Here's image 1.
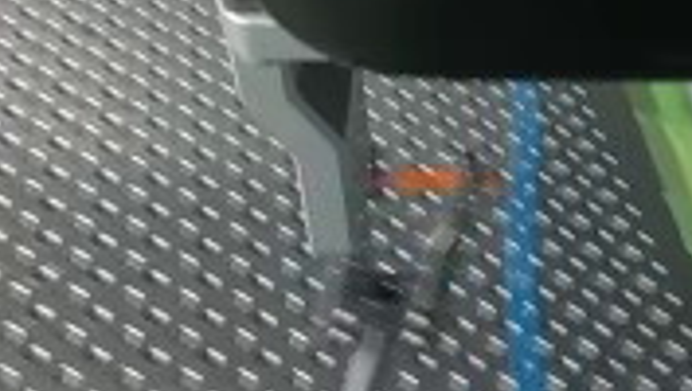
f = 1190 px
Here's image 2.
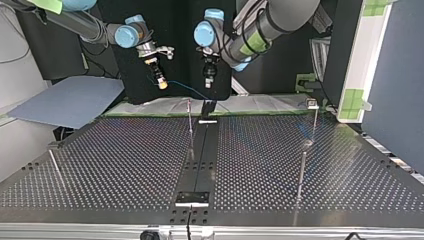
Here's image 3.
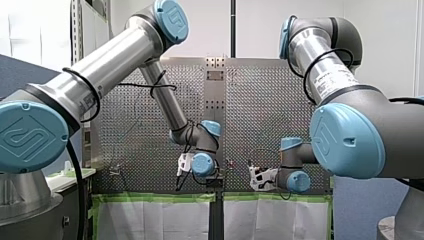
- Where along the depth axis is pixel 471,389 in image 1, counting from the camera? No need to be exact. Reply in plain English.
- The depth is 18 in.
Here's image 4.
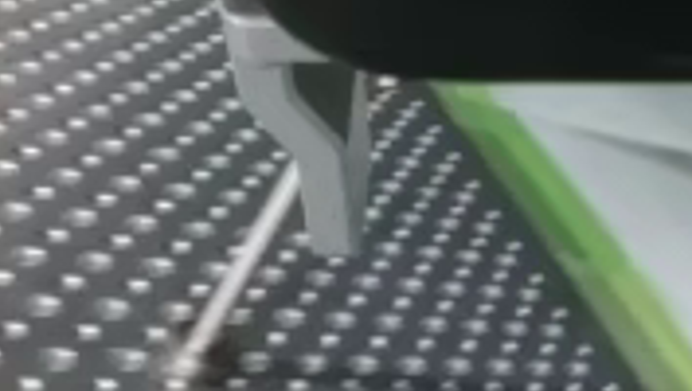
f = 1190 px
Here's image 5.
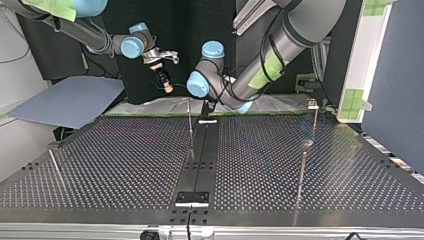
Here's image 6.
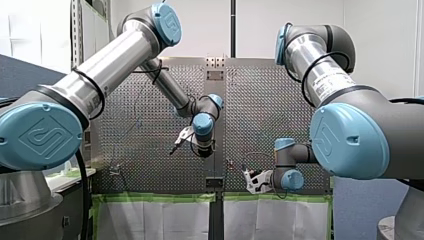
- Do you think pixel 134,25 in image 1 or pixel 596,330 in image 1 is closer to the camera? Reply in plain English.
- Pixel 596,330 in image 1 is closer to the camera.
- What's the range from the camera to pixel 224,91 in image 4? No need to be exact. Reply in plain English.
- That's 19 in.
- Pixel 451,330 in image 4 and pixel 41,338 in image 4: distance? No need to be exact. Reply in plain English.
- Best guess: 6 in.
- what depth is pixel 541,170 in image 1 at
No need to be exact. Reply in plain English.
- Its depth is about 23 in.
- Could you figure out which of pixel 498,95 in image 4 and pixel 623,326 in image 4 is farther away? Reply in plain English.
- Pixel 498,95 in image 4 is deeper.
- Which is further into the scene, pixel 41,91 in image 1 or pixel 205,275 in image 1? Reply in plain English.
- Pixel 41,91 in image 1 sits farther back.
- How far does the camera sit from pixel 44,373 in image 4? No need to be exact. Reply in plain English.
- About 13 in from the camera.
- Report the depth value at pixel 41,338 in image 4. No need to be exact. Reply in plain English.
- Looks like 13 in.
